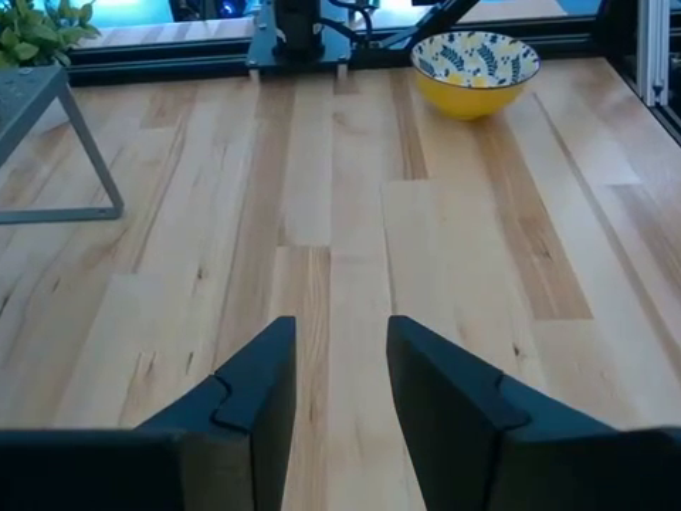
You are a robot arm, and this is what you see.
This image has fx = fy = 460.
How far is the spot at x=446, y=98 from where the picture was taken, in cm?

45.3

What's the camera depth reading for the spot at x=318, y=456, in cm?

26.0

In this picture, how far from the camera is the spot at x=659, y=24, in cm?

49.2

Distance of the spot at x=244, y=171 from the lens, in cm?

43.9

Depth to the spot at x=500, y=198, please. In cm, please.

40.3

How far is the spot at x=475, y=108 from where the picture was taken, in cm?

45.4

